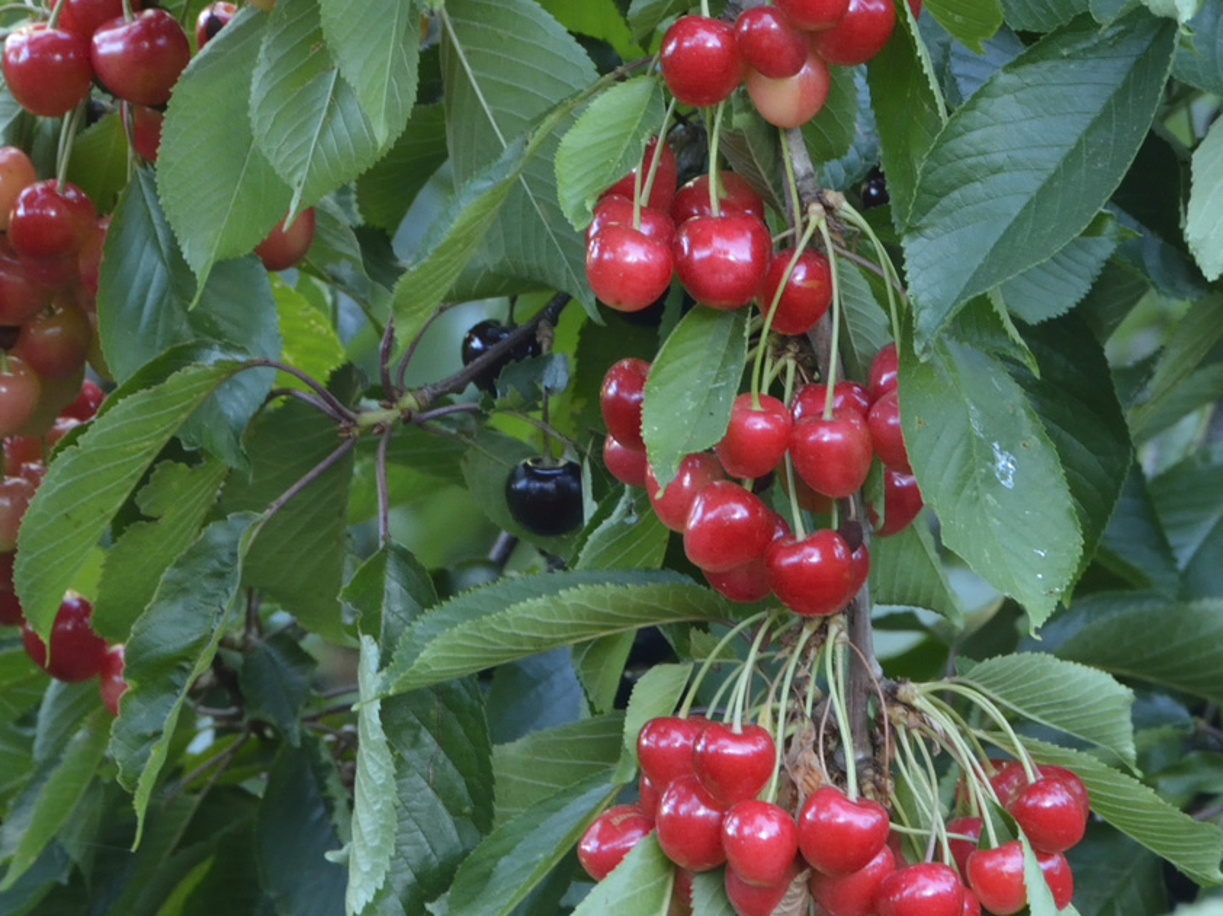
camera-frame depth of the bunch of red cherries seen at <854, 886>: 0.710 metres
